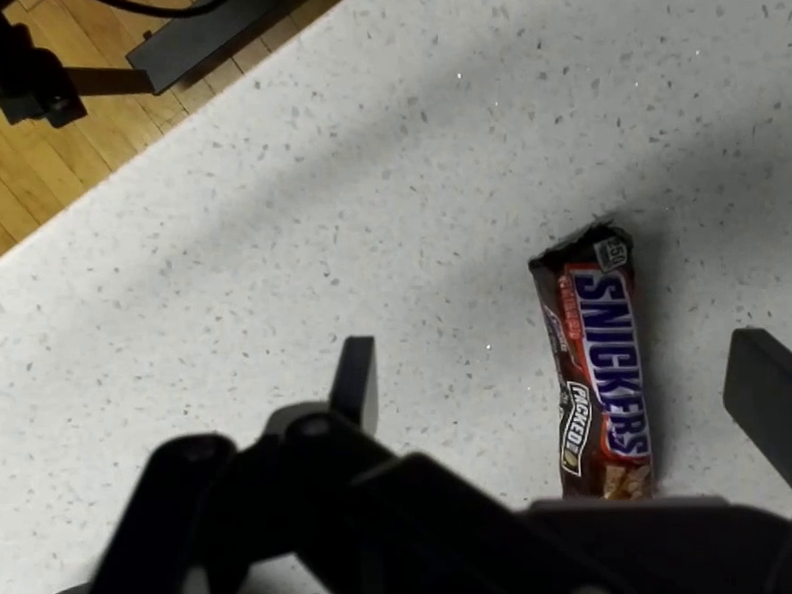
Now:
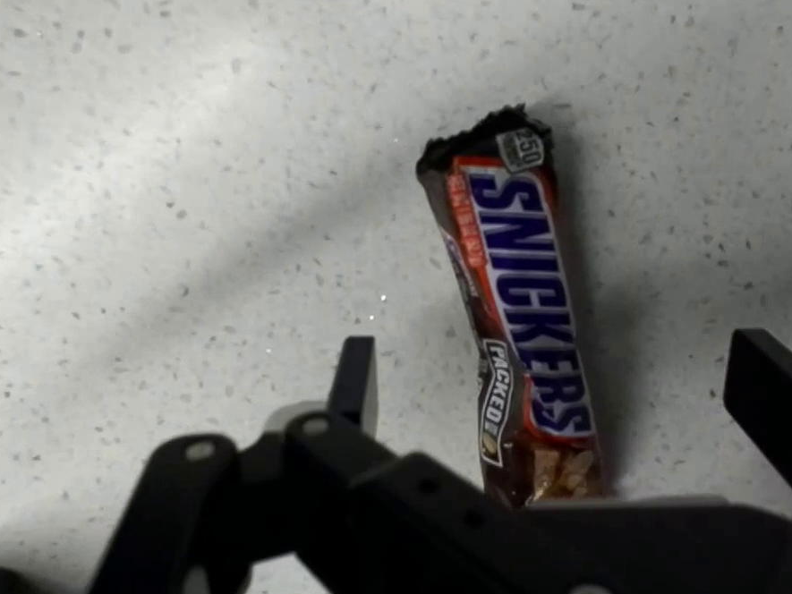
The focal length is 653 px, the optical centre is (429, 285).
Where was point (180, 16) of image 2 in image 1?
[344, 137]
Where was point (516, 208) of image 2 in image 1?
[606, 298]
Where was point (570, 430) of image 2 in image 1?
[634, 452]
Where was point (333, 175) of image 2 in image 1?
[456, 256]
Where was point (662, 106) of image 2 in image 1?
[712, 213]
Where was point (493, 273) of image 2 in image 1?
[587, 344]
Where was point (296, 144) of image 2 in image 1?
[429, 233]
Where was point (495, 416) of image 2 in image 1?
[575, 439]
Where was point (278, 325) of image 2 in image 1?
[405, 364]
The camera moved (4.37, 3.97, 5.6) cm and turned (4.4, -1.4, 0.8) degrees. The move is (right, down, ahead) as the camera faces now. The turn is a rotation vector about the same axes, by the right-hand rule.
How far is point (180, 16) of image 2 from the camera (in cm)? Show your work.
Match in image 1: (344, 137)
Lens distortion: small
Corrected for the turn = (344, 137) rotated by (-4.4, 1.4, -0.8) degrees = (360, 190)
Disparity in x = 360 - 180 = 180 px
Pixels from centre = 360 - 429 = -69 px
Depth = (focal length * move right - pixels from centre * move ahead) / disparity = (653 * 4.37 - (-69) * 5.6) / 180 = (2853.61 - (-386.4)) / 180 = 3240.01 / 180 = 18.0 cm
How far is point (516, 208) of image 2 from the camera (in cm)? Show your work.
Match in image 1: (606, 298)
Lens distortion: small
Corrected for the turn = (606, 298) rotated by (-4.4, 1.4, -0.8) degrees = (625, 346)
Disparity in y = 346 - 208 = 138 px
Pixels from centre = 346 - 285 = 61 px
Depth = (focal length * move down - pixels from centre * move ahead) / disparity = (653 * 3.97 - 61 * 5.6) / 138 = (2592.41 - 341.6) / 138 = 2250.81 / 138 = 16.3 cm
